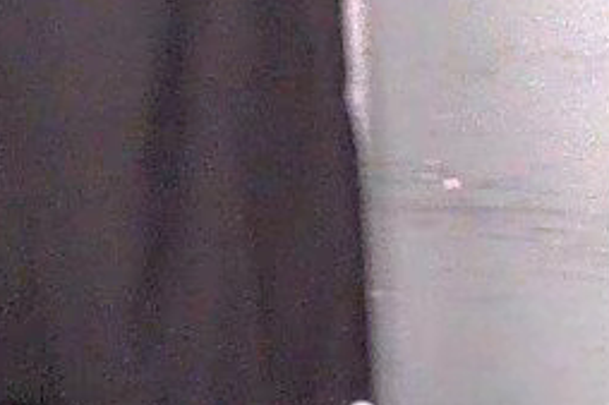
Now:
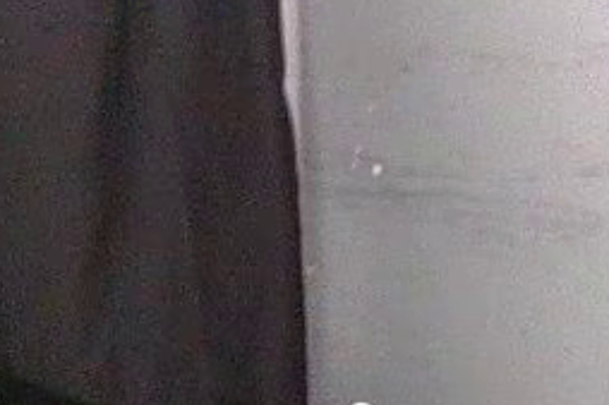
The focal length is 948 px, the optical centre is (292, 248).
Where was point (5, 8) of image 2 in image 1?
[49, 13]
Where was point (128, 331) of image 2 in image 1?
[181, 361]
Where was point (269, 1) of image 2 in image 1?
[333, 2]
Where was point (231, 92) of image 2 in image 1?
[292, 101]
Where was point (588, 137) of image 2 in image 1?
out of view
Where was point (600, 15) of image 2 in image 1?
out of view
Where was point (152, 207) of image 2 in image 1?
[207, 226]
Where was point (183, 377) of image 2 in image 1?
out of view
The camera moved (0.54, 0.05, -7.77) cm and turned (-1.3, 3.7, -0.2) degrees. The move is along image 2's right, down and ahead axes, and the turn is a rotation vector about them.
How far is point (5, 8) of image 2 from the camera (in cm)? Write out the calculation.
Same point in image 1: (49, 13)
Lens distortion: small
Corrected for the turn = (49, 13) rotated by (1.3, -3.7, 0.2) degrees = (-18, -16)
Parallax in y = -16 - 8 = -24 px
Pixels from centre = -16 - 248 = -264 px
Depth = (focal length * move down - pixels from centre * move ahead) / parallax = (948 * 0.05 - (-264) * (-7.77)) / (-24) = (47.4 - 2051.28) / (-24) = -2003.88 / (-24) = 83.5 cm
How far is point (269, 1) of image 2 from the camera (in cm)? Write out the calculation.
Same point in image 1: (333, 2)
Lens distortion: small
Corrected for the turn = (333, 2) rotated by (1.3, -3.7, 0.2) degrees = (273, -21)
Parallax in y = -21 - 1 = -22 px
Pixels from centre = -21 - 248 = -269 px
Depth = (focal length * move down - pixels from centre * move ahead) / parallax = (948 * 0.05 - (-269) * (-7.77)) / (-22) = (47.4 - 2090.13) / (-22) = -2042.73 / (-22) = 92.9 cm
